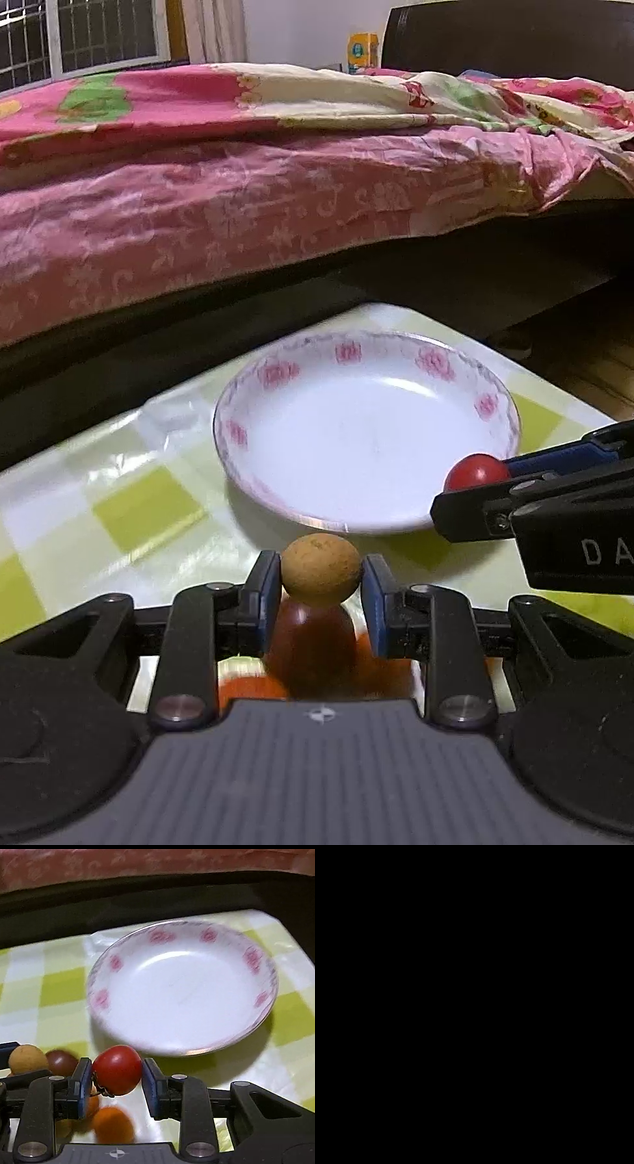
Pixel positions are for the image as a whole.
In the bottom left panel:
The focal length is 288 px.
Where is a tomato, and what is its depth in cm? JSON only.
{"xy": [117, 1069], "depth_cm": 13.5}
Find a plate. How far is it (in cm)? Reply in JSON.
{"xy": [264, 958], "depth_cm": 25.7}
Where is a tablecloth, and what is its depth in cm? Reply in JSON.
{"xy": [24, 994], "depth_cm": 33.6}
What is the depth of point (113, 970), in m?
0.306
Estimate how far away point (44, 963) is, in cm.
36.9
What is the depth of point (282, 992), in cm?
26.1
